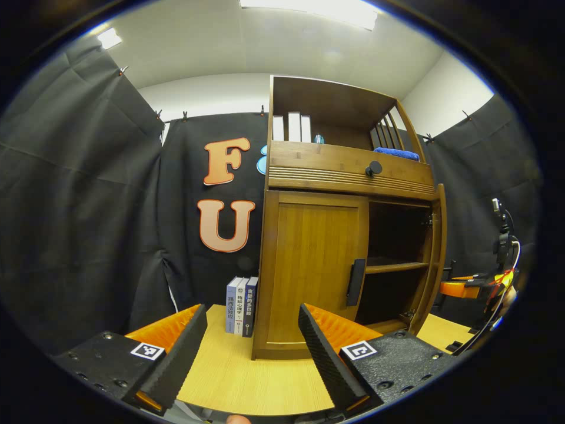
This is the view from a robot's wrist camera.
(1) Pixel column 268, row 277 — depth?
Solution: 43.6 centimetres
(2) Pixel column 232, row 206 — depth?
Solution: 101.6 centimetres
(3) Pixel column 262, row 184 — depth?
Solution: 102.9 centimetres
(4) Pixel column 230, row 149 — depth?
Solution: 104.9 centimetres
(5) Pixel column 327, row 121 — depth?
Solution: 86.4 centimetres
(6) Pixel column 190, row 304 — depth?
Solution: 94.7 centimetres
